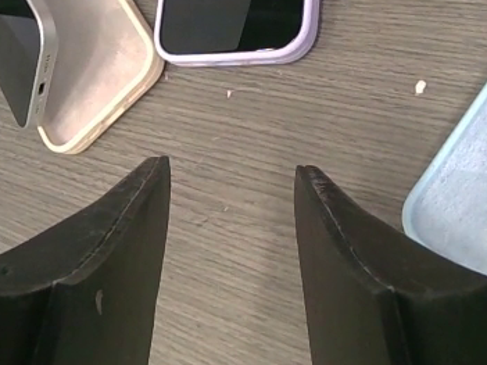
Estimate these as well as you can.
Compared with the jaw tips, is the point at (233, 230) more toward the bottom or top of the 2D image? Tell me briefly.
The point at (233, 230) is nearer the bottom of the 2D image than the jaw tips.

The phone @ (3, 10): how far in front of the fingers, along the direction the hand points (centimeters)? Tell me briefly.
About 10.6 cm.

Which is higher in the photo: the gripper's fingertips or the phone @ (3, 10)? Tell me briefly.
In the photo, the phone @ (3, 10) appears higher than the gripper's fingertips.

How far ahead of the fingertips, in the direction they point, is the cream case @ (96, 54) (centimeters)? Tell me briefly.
The cream case @ (96, 54): 11.7 cm.

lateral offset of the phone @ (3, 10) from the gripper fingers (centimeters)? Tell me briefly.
Approximately 10.2 cm left.

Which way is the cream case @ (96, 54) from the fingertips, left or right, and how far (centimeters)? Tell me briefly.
Looks like 7.0 cm left.

